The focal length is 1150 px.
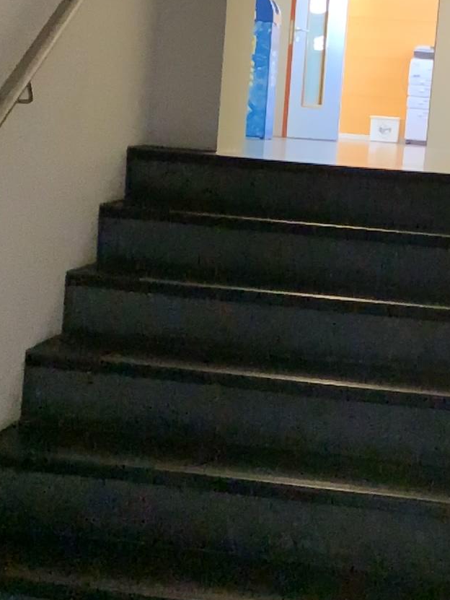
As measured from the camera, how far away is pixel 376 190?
3494 millimetres

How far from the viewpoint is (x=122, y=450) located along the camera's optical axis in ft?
9.04

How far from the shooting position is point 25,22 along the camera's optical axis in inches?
103

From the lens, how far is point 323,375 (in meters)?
2.92

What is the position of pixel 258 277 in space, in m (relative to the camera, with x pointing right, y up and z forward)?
(0.09, 0.06, 3.22)

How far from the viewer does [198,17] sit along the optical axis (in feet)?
12.8

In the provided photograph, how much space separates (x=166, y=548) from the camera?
2.57m

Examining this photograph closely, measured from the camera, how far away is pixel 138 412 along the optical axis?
2849 millimetres

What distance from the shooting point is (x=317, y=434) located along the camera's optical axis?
277 cm

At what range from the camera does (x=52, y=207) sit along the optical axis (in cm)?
301
